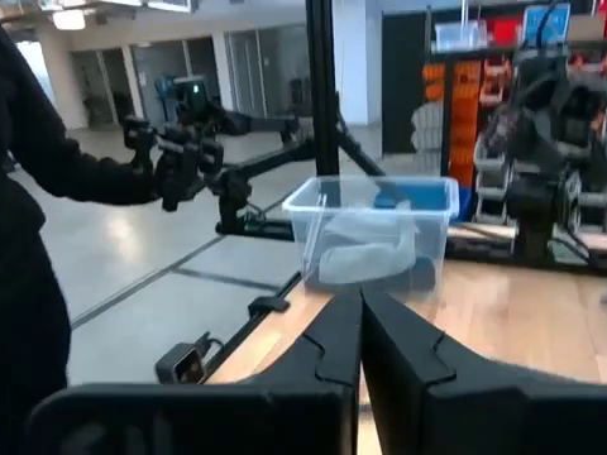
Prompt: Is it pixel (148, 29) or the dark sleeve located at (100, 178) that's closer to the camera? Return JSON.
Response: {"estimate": "dark sleeve located at (100, 178)"}

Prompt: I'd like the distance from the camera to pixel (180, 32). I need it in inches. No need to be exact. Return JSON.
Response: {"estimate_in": 186}

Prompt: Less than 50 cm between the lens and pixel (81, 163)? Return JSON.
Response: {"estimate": false}

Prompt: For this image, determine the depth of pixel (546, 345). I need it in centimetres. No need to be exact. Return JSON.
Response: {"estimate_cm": 50}

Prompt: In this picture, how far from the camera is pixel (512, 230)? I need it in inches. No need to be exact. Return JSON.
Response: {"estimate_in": 32}

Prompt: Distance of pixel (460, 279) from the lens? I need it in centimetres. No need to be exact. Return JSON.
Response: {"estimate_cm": 67}

